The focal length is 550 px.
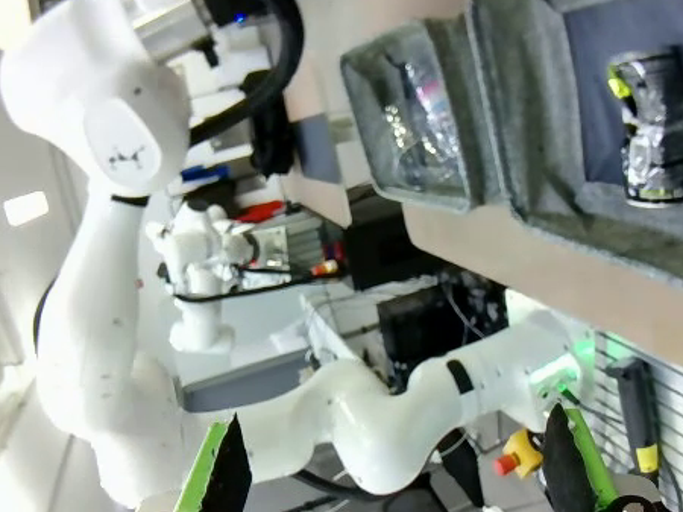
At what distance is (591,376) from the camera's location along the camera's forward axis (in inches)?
30.20

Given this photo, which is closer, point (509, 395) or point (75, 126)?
point (75, 126)

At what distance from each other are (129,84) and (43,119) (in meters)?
0.082

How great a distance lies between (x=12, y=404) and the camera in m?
2.460

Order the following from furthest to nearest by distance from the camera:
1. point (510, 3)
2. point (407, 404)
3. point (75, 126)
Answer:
point (407, 404)
point (510, 3)
point (75, 126)

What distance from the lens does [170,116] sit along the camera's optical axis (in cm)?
41.6

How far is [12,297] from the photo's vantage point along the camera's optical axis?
285.4cm

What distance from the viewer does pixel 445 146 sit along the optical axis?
70.1 centimetres

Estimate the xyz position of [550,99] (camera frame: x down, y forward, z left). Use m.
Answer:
(-0.146, 0.478, -0.191)

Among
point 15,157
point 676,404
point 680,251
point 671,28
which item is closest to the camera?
point 671,28

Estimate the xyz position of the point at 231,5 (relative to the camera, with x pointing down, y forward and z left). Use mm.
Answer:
(-186, 380, 81)

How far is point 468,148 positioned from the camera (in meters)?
0.568

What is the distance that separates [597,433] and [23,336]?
3.050 meters

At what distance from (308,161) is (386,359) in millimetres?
1433

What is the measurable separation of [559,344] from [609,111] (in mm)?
482

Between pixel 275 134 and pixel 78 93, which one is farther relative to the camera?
pixel 275 134

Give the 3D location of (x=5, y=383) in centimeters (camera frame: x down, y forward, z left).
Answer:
(63.5, 246.1, 173.3)

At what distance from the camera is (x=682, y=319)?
1.332 feet

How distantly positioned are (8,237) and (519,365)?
10.559 feet

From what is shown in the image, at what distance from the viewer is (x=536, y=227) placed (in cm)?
46.6

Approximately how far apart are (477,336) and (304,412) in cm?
224.2

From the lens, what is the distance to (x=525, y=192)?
0.493 meters
